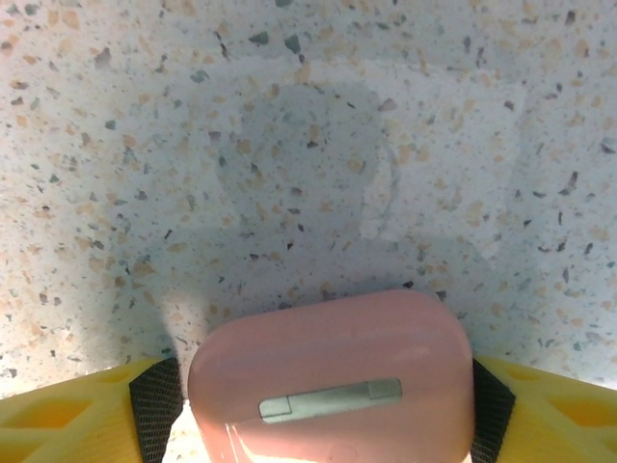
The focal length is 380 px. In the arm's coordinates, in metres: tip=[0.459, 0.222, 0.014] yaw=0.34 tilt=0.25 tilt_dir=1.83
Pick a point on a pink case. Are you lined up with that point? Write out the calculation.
Pink case: pixel (328, 376)
Spot straight below the gripper: (315, 375)
Gap right in the image ≈ 0.002 m
Gap up in the image ≈ 0.012 m
Image right, in the arm's axes = (cos(yaw), sin(yaw)) = (cos(0.34), sin(0.34)) = (0.943, 0.333)
Image up, in the arm's axes = (-sin(yaw), cos(yaw)) = (-0.333, 0.943)
Move = gap right × image right + gap up × image up = 0.002 × (0.943, 0.333) + 0.012 × (-0.333, 0.943) = (-0.002, 0.012) m
New position = tip + move = (0.459, 0.222) + (-0.002, 0.012) = (0.457, 0.234) m
Length of the move = √((-0.002)² + 0.012²) = 0.012 m
Lined up (within 0.02 m)? 0.012 < 0.02, so yes
